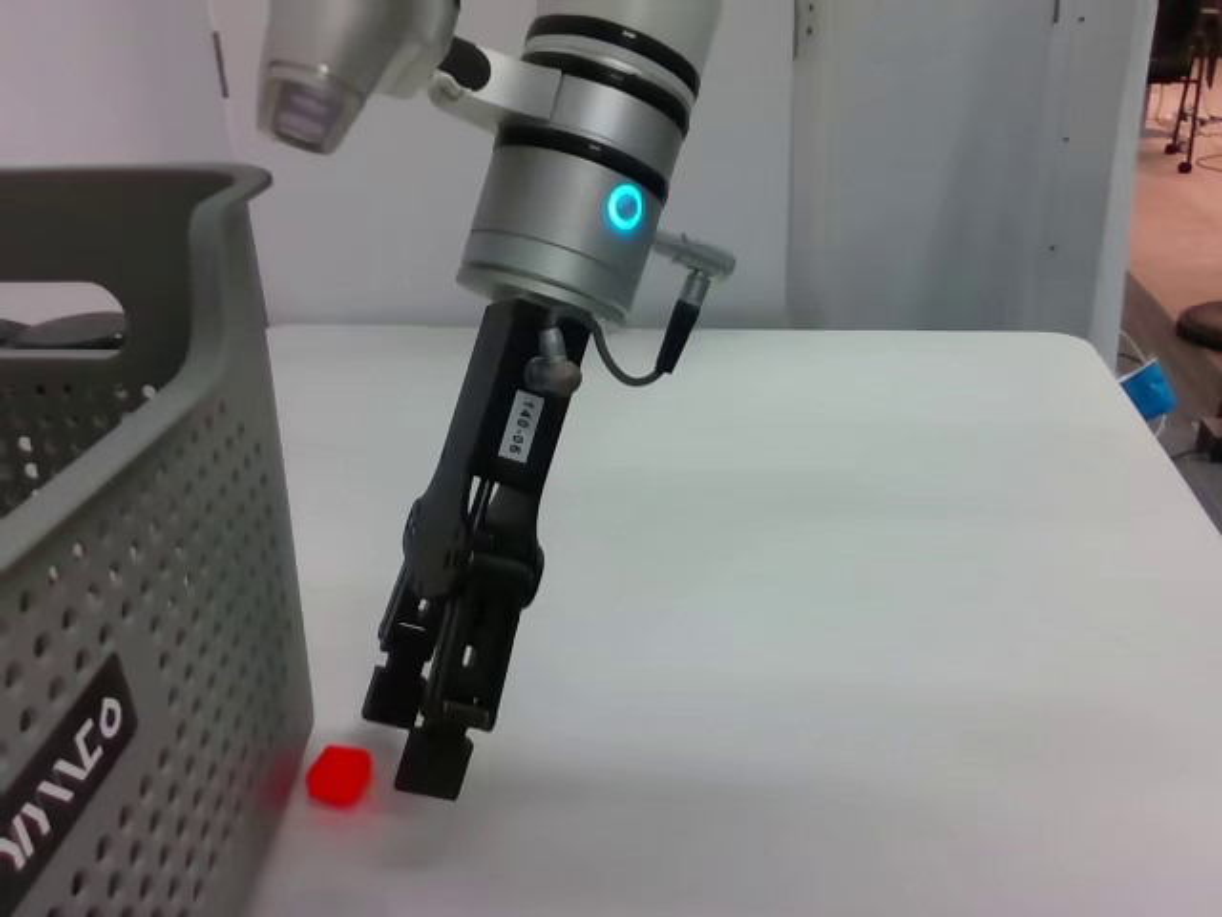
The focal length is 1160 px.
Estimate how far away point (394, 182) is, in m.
0.835
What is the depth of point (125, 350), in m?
0.392
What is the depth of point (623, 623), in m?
0.471
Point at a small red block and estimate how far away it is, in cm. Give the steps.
Location: (338, 774)
Edge pixels: (311, 766), (371, 786)
Span in pixels = √((371 − 311)² + (786 − 766)²) = 63 px
True span ≈ 2.1 cm
Depth = focal length × true span ÷ span in pixels = 1160 × 2.1 ÷ 63 = 38.7 cm
